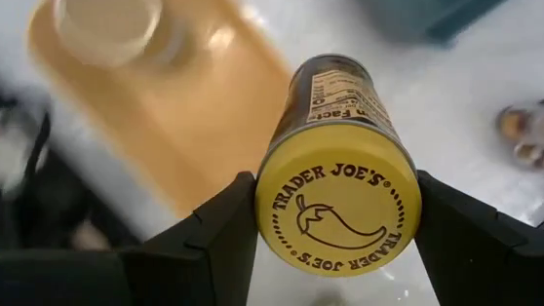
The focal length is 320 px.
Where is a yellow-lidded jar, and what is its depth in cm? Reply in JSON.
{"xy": [337, 202], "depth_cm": 8.7}
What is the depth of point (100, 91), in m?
0.269
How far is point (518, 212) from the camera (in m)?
0.382
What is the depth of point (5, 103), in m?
0.287
